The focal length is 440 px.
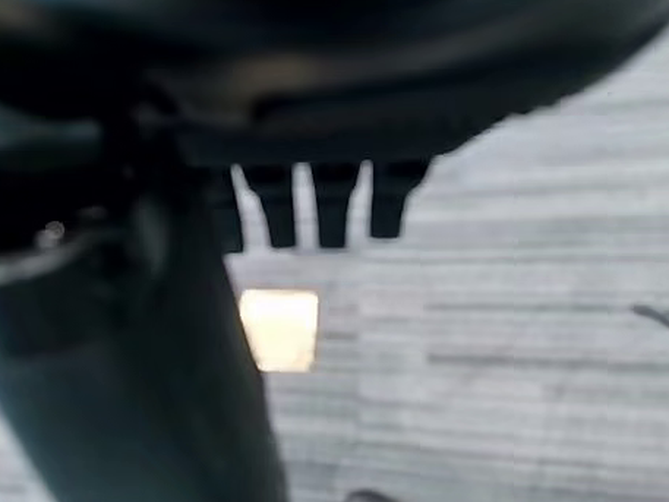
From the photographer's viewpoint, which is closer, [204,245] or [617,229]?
[204,245]

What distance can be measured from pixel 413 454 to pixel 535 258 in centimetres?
30.6

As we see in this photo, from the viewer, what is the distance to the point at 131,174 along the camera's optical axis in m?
0.070

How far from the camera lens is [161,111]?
6.1 centimetres

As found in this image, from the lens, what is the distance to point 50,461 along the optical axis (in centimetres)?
8.2

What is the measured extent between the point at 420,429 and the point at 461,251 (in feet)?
0.813

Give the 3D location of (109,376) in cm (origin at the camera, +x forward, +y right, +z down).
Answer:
(7.5, -3.8, 2.1)

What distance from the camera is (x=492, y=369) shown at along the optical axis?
582 mm

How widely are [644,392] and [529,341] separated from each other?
13.8 centimetres

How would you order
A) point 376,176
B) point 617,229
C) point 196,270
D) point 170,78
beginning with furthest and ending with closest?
point 617,229
point 376,176
point 196,270
point 170,78

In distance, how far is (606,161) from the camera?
62.1 cm

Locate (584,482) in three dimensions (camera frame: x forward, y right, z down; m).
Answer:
(0.534, 0.296, 0.274)

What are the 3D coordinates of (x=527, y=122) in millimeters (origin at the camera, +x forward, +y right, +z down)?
(663, 287, -192)

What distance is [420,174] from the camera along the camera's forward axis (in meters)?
0.111

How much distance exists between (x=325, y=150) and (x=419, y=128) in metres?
0.015

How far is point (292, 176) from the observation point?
10.4cm

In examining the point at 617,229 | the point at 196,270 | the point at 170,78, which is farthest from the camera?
the point at 617,229

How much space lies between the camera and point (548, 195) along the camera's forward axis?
24.67 inches

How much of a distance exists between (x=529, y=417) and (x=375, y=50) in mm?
603

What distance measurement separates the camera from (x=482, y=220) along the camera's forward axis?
637mm

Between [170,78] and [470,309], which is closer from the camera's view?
[170,78]

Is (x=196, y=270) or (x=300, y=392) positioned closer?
(x=196, y=270)

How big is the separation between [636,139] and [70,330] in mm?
735
